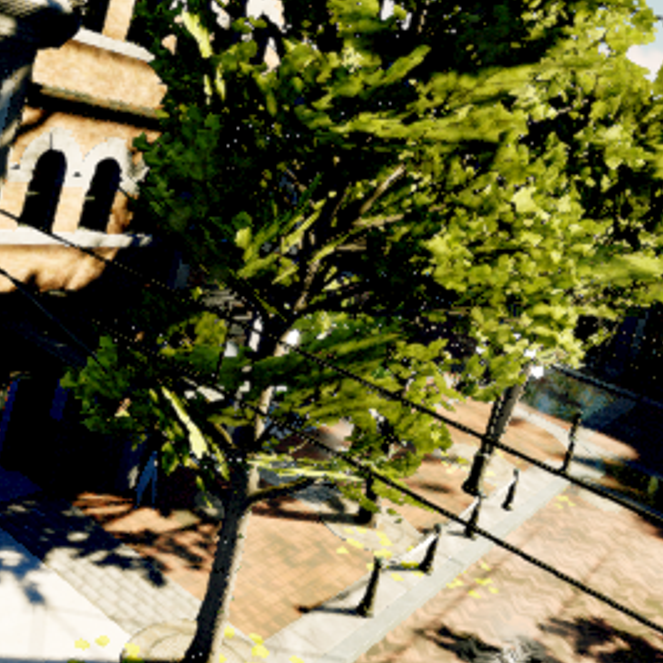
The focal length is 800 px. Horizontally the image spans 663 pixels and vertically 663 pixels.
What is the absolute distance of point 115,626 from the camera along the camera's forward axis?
434 inches

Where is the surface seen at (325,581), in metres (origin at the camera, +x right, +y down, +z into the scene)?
(-0.09, 3.64, 13.37)

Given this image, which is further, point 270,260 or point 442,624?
point 442,624

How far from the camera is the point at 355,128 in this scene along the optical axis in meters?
6.27

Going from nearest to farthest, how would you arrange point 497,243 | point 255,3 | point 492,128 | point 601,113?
1. point 492,128
2. point 497,243
3. point 255,3
4. point 601,113

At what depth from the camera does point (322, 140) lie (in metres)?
6.68

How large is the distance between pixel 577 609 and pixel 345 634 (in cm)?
495

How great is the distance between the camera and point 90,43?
10.1m

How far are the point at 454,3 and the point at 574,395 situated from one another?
24176mm

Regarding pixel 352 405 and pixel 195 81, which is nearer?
pixel 195 81

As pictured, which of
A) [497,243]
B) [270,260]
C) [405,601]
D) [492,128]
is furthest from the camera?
[405,601]

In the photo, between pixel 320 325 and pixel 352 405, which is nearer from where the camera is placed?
pixel 352 405

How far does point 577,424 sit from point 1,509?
1660 centimetres

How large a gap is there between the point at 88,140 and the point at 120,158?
67 centimetres

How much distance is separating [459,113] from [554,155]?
3942mm

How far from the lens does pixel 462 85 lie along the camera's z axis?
7.84 metres

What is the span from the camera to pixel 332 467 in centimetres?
882

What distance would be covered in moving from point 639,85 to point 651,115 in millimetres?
745

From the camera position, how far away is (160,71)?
24.3 feet

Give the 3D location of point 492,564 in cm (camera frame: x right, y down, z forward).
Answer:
(293, 399, 1572)

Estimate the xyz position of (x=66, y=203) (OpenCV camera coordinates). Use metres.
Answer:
(-3.70, -1.86, 10.97)

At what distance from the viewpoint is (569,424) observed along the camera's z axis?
84.1ft

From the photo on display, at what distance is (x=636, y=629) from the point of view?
591 inches
